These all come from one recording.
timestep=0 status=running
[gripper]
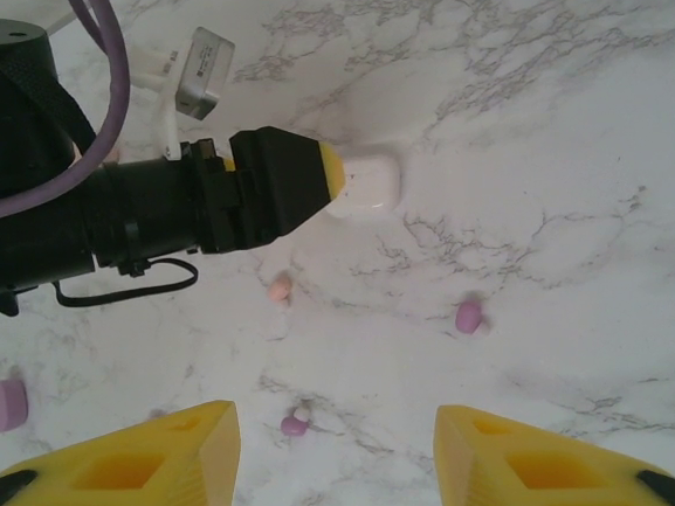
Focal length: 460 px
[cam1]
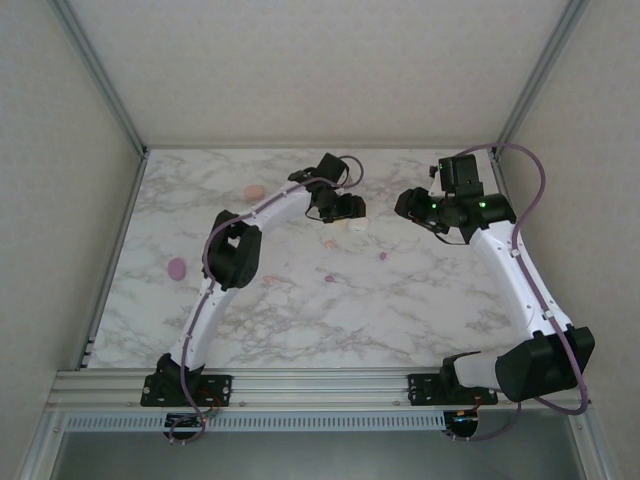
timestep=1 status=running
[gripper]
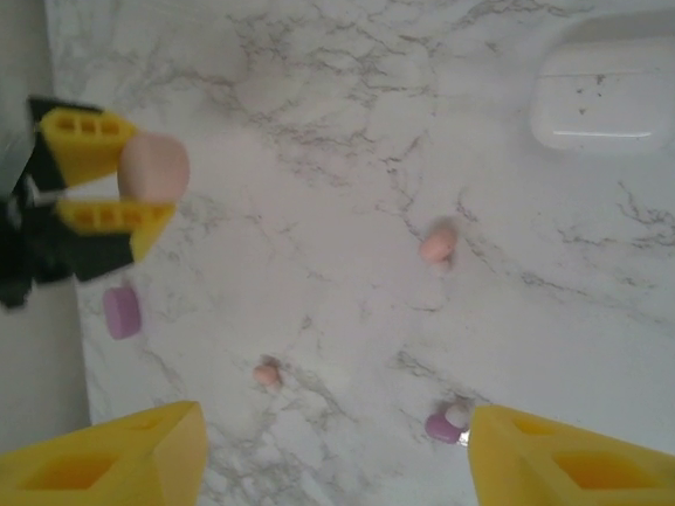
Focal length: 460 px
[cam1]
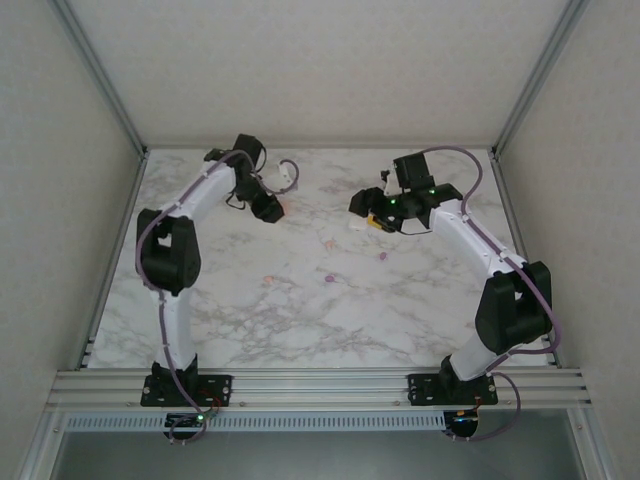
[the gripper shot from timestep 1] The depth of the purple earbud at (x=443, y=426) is two hundred sixty-six millimetres.
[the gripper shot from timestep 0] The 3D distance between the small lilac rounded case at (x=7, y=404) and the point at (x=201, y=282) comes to three hundred fourteen millimetres.
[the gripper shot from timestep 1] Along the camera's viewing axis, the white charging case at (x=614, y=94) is one hundred eighty-three millimetres out.
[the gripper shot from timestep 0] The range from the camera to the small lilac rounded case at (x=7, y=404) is five hundred twenty-eight millimetres.
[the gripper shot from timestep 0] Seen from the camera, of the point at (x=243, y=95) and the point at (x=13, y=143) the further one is the point at (x=243, y=95).
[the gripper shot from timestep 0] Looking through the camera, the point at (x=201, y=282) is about four hundred twenty-three millimetres away.
